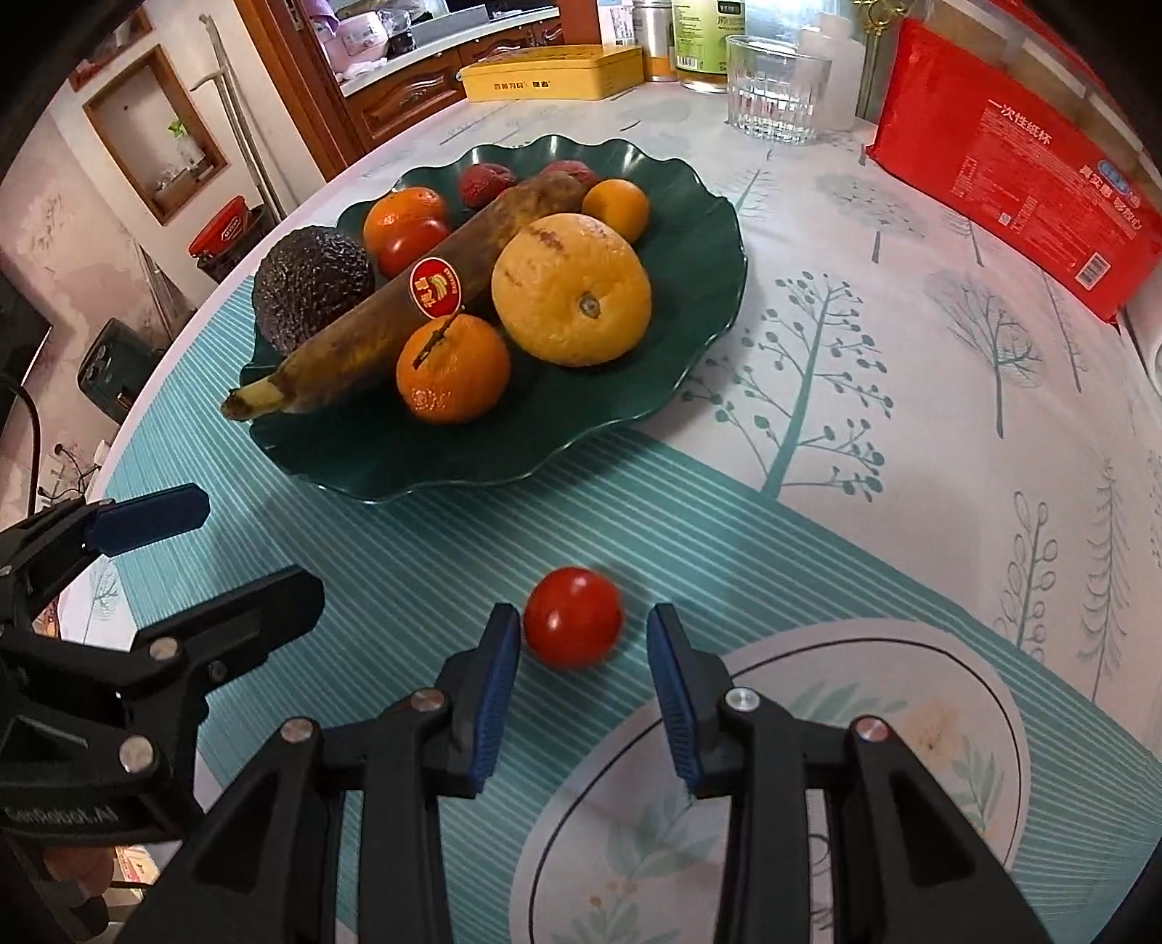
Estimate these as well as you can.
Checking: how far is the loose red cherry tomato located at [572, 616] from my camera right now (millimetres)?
111 millimetres
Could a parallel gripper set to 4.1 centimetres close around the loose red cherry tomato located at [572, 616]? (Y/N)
Y
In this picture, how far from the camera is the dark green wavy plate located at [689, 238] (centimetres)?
16.7 centimetres
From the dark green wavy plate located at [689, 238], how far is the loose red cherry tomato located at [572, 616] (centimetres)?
16.3 centimetres
